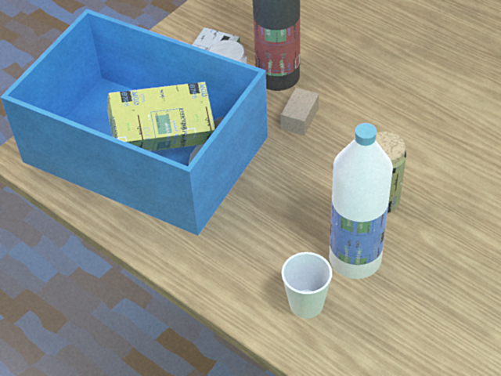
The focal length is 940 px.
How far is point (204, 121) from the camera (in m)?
1.635
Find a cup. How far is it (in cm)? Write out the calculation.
Location: (306, 279)
Edges: (306, 252), (306, 317)
Apparent span = 317 − 252 = 65 px
True span ≈ 10.5 cm
Depth = focal length × true span / apparent span = 940 × 10.5 / 65 = 151.8 cm
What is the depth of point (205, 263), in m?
1.581
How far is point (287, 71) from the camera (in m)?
1.805
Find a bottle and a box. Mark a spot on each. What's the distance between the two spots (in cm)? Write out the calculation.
Bottle: at (359, 205), depth ≈ 140.1 cm
Box: at (161, 117), depth ≈ 162.3 cm
Gap in the image plane ≈ 35.1 cm
Depth gap = 162.3 − 140.1 = 22.2 cm
Distance = √(gap in the image plane² + depth gap²) = √(35.1² + 22.2²) = 41.5 cm
